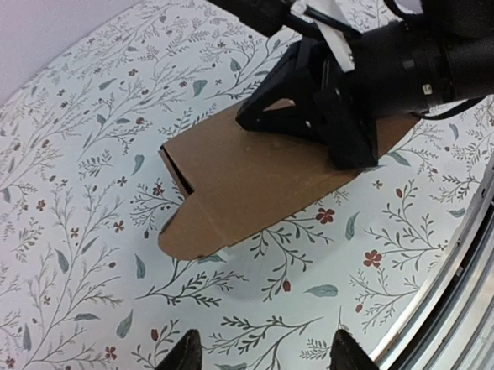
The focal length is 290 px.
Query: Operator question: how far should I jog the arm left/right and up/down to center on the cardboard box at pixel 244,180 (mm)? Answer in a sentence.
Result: Lining the jaws up with the cardboard box at pixel 244,180 requires a translation of 16 millimeters to the left and 16 millimeters up.
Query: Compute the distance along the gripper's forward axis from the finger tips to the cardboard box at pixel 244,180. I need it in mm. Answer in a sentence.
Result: Counting only the direction the gripper points, the cardboard box at pixel 244,180 is ahead of the jaw tips by 116 millimeters.
